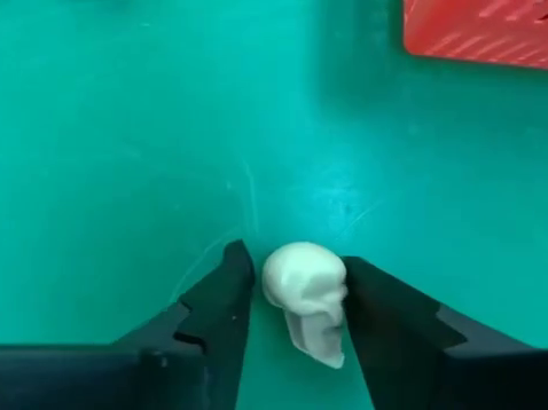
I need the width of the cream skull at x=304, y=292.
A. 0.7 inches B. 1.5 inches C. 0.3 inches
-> A
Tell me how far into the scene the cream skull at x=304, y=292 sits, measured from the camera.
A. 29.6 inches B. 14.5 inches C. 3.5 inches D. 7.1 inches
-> C
